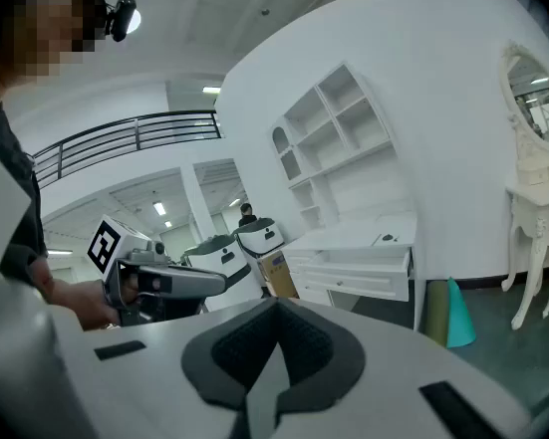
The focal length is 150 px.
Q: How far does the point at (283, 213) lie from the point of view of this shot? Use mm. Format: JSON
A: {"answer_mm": 2092}
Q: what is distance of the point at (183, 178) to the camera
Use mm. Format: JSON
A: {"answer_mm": 2189}
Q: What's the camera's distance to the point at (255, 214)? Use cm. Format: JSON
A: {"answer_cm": 270.9}
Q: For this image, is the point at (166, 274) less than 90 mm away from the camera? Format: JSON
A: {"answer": false}
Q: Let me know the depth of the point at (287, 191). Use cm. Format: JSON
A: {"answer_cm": 190.4}
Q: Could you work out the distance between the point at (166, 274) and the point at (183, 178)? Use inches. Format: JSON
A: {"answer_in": 100.4}
